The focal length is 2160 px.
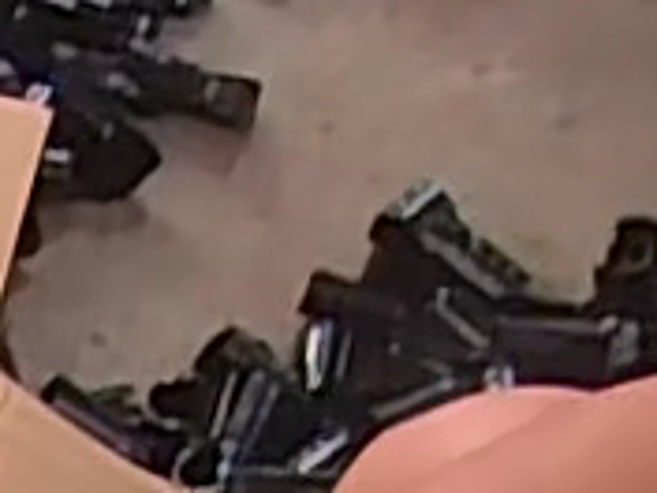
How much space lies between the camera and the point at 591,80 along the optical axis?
1.35 m

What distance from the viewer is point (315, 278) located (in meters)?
1.13

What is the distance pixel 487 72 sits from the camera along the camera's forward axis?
1.33 m

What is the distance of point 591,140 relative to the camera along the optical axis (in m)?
1.31

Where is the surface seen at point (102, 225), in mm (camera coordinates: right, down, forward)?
(-122, -11, 1162)

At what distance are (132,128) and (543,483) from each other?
0.80 metres

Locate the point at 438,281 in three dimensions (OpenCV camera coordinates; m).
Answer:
(0.055, 0.018, 1.106)

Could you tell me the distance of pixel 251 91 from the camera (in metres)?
1.26

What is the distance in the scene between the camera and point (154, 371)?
3.550ft

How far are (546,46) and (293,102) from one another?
0.631ft

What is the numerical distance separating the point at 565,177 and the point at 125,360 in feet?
0.99

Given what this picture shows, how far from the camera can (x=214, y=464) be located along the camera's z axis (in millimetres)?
1008

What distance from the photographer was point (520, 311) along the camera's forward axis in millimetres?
1066

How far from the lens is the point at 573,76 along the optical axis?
4.422 ft

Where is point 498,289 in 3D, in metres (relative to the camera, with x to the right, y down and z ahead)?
(0.084, 0.021, 1.093)
